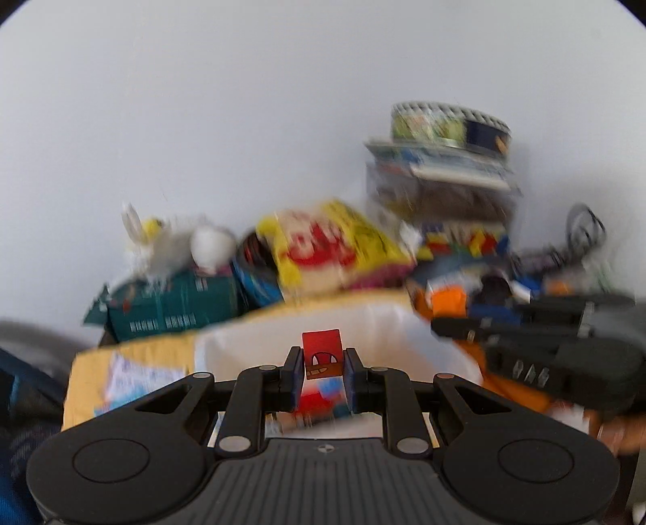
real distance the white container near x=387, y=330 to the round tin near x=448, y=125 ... 36.1 centimetres
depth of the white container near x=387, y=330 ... 40.4 centimetres
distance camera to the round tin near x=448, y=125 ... 43.0 centimetres
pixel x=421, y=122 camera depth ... 45.7 centimetres
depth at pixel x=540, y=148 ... 49.4 centimetres
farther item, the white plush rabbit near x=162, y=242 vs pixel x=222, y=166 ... pixel x=222, y=166
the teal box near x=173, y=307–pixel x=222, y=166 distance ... 31.8 centimetres
